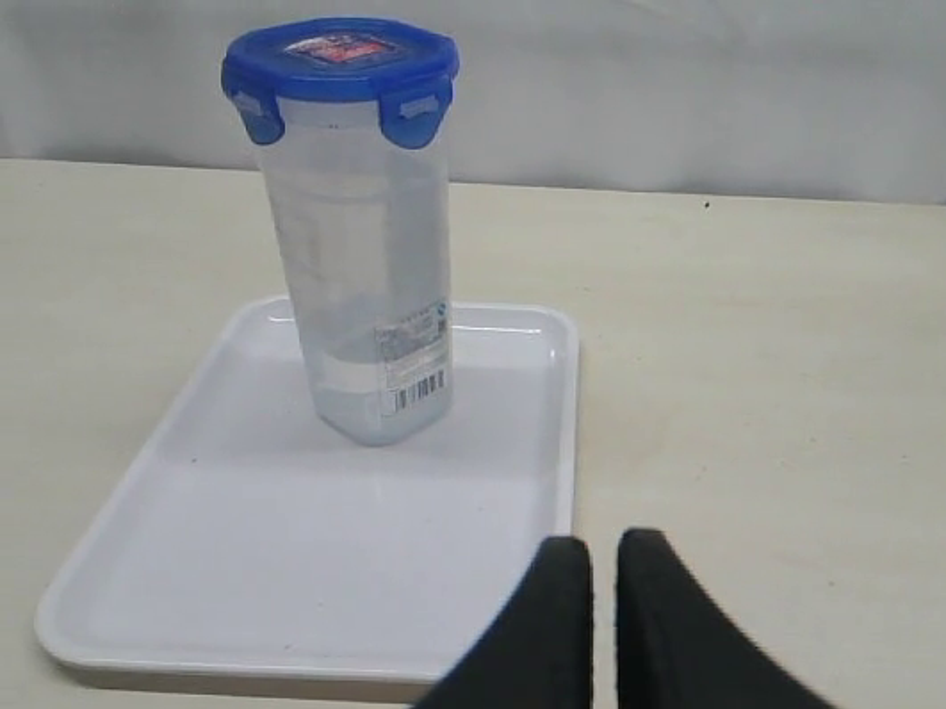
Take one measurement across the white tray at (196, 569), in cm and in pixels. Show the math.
Physical size ≈ 20.2 cm
Edges: (116, 489), (574, 507)
Size in the image = √((574 - 116)² + (507 - 489)²) = 458 px
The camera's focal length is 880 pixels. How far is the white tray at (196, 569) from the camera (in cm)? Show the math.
Distance from the camera = focal length × physical size / size in the image = 880 × 20.2 / 458 = 38.8 cm
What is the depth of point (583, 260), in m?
0.608
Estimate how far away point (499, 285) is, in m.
0.573
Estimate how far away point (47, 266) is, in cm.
56.1
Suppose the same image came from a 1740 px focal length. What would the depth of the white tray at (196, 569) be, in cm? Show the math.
Distance from the camera = focal length × physical size / size in the image = 1740 × 20.2 / 458 = 76.7 cm
